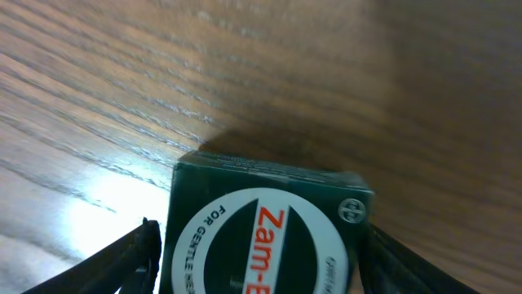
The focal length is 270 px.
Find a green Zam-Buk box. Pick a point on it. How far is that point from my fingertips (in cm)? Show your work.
Where the fingertips would meet: at (258, 243), depth ≈ 9.5 cm
Green Zam-Buk box: at (267, 224), depth ≈ 7.8 cm
Ahead = object depth − fingertip depth = 7.8 − 9.5 = -1.7 cm
Right of the fingertips ≈ 0.3 cm
Down from the fingertips ≈ -1.2 cm
Total distance = √(ahead² + right² + down²) = √((-1.7)² + 0.3² + (-1.2)²) = 2.1 cm
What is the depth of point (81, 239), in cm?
10.8
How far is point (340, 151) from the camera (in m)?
0.10
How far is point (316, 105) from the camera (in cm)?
10.3
